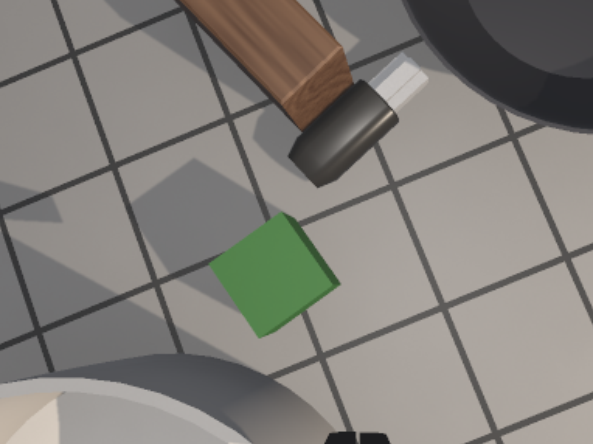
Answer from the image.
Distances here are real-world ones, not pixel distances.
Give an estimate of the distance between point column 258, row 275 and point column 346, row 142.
4.8 centimeters

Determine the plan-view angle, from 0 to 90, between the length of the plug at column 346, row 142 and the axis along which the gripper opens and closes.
44°

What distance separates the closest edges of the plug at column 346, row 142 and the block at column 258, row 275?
1.2 centimeters

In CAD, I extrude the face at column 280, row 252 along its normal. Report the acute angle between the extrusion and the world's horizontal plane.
90°

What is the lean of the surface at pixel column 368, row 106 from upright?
90°

